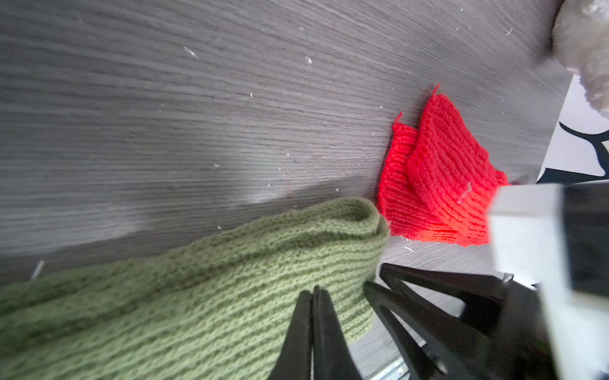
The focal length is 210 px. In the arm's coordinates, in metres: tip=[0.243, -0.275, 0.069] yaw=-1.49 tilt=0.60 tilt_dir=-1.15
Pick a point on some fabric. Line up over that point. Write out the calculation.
Fabric: at (441, 180)
Going straight down, the gripper lands at: (264, 247)
Gap right in the image: about 0.163 m
Gap up in the image: about 0.023 m
Image right, in the arm's axes = (cos(yaw), sin(yaw)) = (cos(-1.49), sin(-1.49)) = (0.081, -0.997)
Image up, in the arm's axes = (-sin(yaw), cos(yaw)) = (0.997, 0.081)
Move = gap right * image right + gap up * image up = 0.163 * (0.081, -0.997) + 0.023 * (0.997, 0.081) = (0.036, -0.161) m
New position = tip + move = (0.243, -0.275) + (0.036, -0.161) = (0.279, -0.436) m
Distance to move = sqrt(0.036^2 + (-0.161)^2) = 0.165 m
Lined up already (within 0.02 m)? 0.165 >= 0.02, so no
